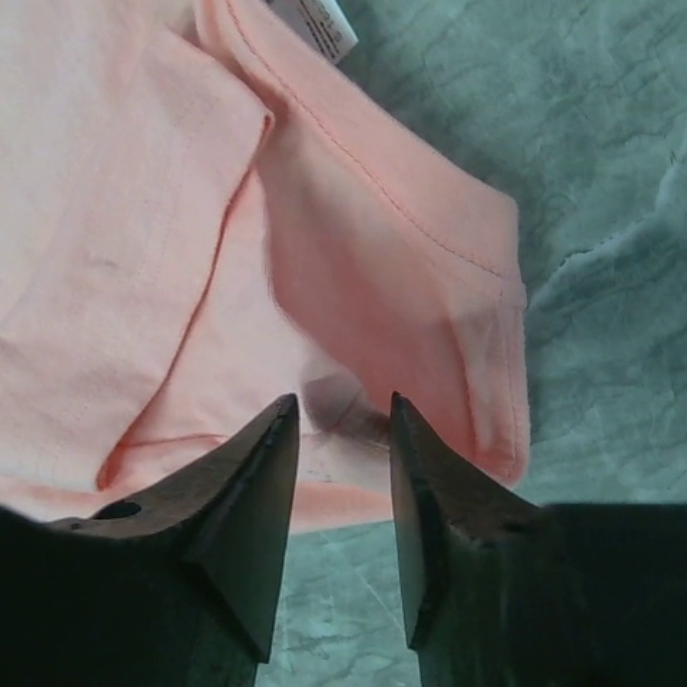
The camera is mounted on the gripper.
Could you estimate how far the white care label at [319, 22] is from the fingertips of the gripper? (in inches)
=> About 4.2 inches.
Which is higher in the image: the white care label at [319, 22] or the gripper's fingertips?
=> The white care label at [319, 22].
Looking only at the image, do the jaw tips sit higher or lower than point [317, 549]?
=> Higher.
